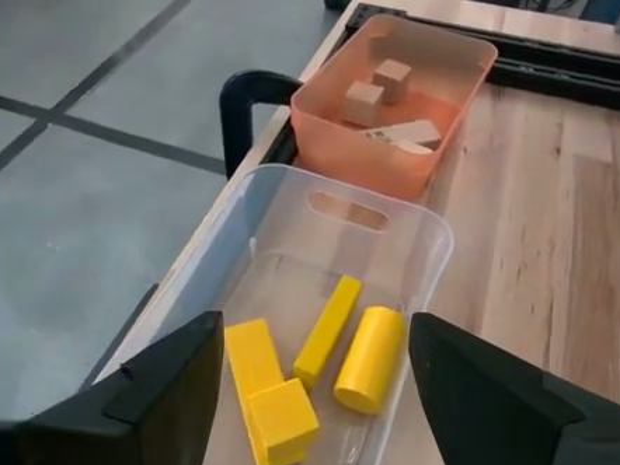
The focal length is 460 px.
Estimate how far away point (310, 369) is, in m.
0.27
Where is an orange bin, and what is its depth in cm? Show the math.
Position in the image: (450, 58)
Edge pixels: (323, 66), (452, 135)
Size in pixels = √((452 - 323)² + (135 - 66)²) = 146 px
True size ≈ 14.3 cm
Depth = focal length × true size / size in pixels = 460 × 14.3 / 146 = 45.1 cm
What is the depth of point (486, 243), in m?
0.37
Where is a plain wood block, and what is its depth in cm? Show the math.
Position in the image: (394, 72)
Edge pixels: (383, 102), (396, 62)
Size in pixels = √((396 - 383)² + (102 - 62)²) = 42 px
True size ≈ 4.3 cm
Depth = focal length × true size / size in pixels = 460 × 4.3 / 42 = 47.1 cm
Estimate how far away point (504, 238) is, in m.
0.37
